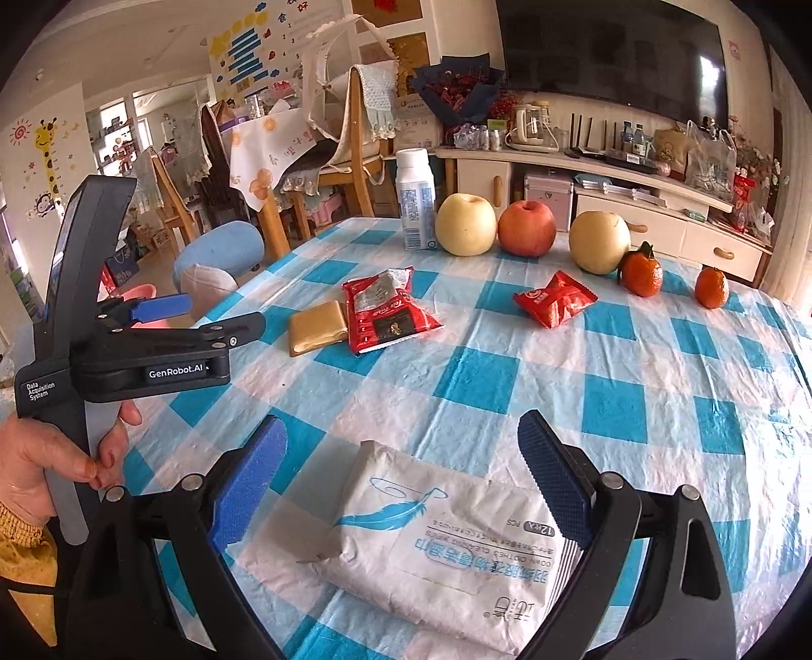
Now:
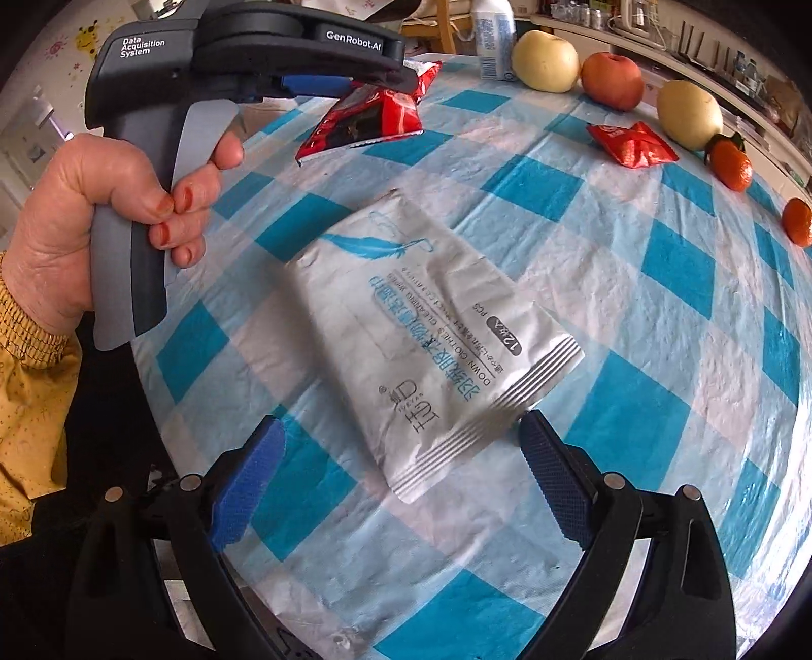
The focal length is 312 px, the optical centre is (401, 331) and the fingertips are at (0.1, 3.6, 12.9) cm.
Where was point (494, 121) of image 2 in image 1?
[429, 307]
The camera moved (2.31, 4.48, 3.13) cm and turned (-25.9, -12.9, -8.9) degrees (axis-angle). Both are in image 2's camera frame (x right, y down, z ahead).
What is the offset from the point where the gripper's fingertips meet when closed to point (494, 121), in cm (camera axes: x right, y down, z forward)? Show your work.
Same point in image 1: (429, 307)
Lens distortion: too large to triangulate
Depth by eye: about 22.2 cm
Right of the camera: about 8.3 cm
Down from the camera: about -18.7 cm
Offset = (right, down, depth) - fingertips = (8.3, -18.7, 22.2) - (0.1, 3.6, 12.9) = (8.2, -22.3, 9.3) cm
Between the fingers? no
